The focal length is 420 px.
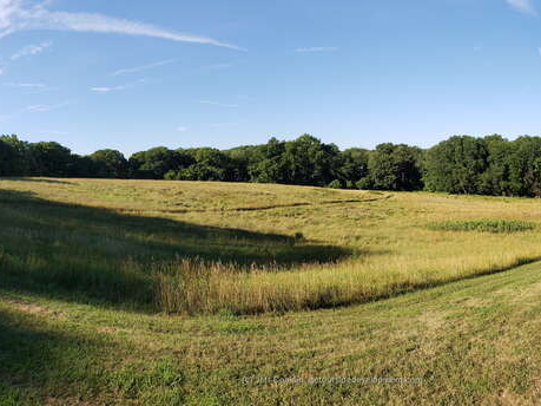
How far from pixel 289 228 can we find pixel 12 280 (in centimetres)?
2573

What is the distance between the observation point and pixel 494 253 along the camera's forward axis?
63.8 ft

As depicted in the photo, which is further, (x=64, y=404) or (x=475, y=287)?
(x=475, y=287)

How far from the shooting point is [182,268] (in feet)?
49.9

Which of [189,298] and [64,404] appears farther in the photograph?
[189,298]

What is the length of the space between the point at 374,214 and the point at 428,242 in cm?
2271

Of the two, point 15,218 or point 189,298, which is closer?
point 189,298

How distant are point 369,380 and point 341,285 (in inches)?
278

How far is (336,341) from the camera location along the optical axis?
26.2 feet

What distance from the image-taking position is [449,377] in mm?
6384

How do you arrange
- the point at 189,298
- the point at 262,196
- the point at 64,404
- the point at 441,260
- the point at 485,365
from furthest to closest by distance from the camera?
1. the point at 262,196
2. the point at 441,260
3. the point at 189,298
4. the point at 485,365
5. the point at 64,404

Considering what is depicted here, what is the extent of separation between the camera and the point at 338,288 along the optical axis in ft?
43.3

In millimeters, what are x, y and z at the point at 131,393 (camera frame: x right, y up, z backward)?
(-1794, -2522, -5897)

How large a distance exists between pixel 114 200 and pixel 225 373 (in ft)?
146

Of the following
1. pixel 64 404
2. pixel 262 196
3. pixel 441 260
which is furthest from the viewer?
pixel 262 196

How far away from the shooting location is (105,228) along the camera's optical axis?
26.7 metres

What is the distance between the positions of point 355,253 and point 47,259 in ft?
50.4

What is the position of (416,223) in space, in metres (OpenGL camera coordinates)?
(15.47, -2.17, -42.40)

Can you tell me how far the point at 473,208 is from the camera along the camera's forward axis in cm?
5973

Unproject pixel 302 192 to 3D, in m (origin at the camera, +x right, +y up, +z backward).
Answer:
(5.80, 1.74, -72.45)

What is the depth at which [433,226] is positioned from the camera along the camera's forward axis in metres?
40.1

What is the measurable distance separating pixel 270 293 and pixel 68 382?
6.72 meters

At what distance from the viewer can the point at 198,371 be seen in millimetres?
6593
